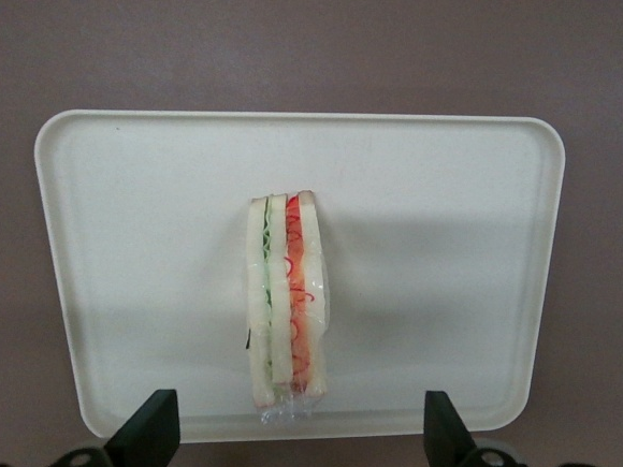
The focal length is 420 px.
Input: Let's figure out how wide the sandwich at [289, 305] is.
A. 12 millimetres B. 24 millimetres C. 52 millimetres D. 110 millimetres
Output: C
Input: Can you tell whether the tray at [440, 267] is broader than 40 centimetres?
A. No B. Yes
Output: A
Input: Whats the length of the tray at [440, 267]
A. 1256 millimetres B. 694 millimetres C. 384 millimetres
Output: C
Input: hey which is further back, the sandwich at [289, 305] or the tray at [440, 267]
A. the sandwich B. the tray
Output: B
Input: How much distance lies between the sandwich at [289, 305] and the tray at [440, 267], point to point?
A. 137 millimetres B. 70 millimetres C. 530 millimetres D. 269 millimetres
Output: A
